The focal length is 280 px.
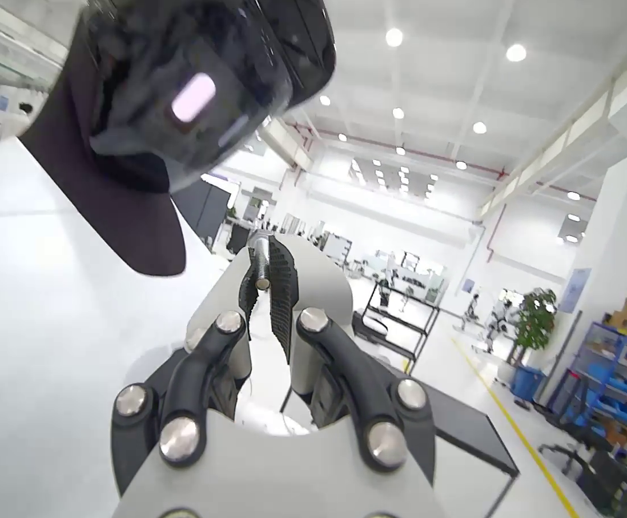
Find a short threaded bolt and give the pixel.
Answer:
(259, 256)

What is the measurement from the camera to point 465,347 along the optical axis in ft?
20.063

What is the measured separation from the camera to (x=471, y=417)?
1.078 metres

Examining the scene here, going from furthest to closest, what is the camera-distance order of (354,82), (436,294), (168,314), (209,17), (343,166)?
1. (343,166)
2. (436,294)
3. (354,82)
4. (168,314)
5. (209,17)

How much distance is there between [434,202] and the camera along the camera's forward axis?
743.8 cm

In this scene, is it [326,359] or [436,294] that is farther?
[436,294]

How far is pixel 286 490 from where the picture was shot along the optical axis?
0.052 meters

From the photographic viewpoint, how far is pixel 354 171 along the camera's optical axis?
25.340ft

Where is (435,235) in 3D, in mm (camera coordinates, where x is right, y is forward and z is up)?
(3103, 7323, 624)

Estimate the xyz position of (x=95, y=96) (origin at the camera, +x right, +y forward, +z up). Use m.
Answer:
(-0.166, 0.186, 0.124)

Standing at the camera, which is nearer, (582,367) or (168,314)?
(168,314)

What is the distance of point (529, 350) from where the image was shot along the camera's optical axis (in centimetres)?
501.2

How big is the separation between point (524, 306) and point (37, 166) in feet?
20.332

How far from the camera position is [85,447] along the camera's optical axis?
16.5 centimetres

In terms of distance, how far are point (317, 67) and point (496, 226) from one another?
8229 millimetres

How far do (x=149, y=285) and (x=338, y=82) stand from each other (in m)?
6.619

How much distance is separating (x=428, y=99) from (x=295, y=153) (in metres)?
3.490

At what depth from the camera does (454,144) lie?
638.9 centimetres
